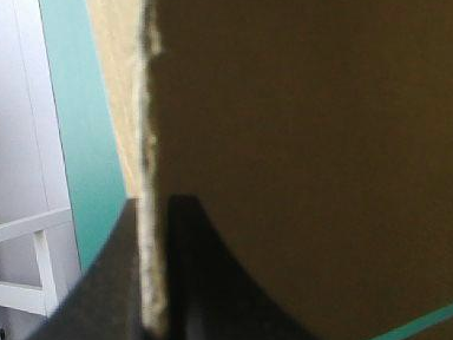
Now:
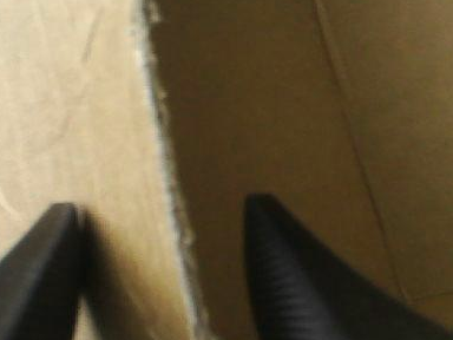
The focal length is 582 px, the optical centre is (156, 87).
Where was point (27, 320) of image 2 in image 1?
on the gripper
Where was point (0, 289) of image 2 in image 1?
on the gripper
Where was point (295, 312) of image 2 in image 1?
on the gripper
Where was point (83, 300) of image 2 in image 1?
on the gripper
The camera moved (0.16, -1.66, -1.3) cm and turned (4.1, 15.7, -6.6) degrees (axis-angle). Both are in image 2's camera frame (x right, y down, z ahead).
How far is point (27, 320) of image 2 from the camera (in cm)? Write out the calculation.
Same point in image 1: it moves with the camera, so can't triangulate
Depth ≈ 7.8 cm
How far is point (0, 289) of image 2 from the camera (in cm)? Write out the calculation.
Same point in image 1: it moves with the camera, so can't triangulate
Depth ≈ 8.3 cm
